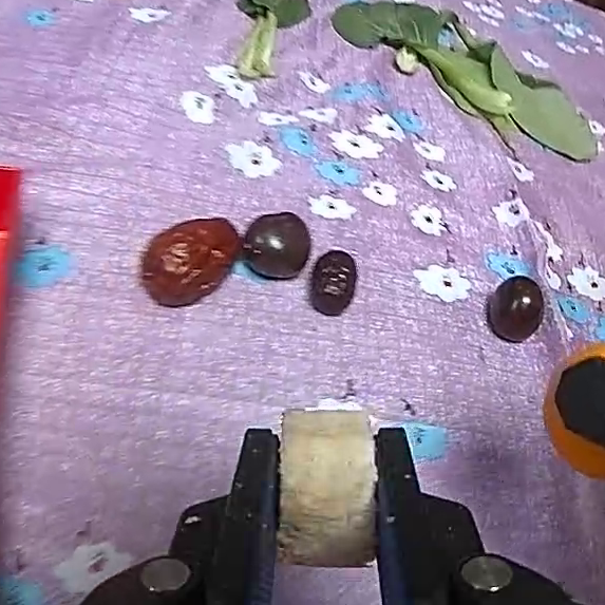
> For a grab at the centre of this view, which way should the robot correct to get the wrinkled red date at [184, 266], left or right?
left
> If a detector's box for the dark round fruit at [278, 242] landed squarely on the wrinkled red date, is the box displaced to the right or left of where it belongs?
left
